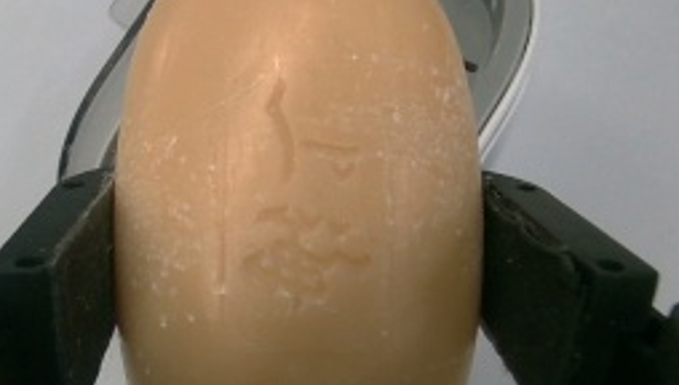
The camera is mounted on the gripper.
distance from camera to the point at (132, 145)?

Its depth is about 0.088 meters.

Identify the one closer to the camera: the point at (236, 100) or the point at (509, 57).

The point at (236, 100) is closer.

The point at (375, 36) — depth?

0.090 meters.

Tell me the distance from the viewpoint to the point at (244, 370).

Approximately 0.079 meters.

Compute the depth of the point at (544, 132) in camera coordinates.

Roughly 0.196 meters.

What's the distance from my viewpoint to the point at (244, 22)?

It's roughly 0.088 meters from the lens.

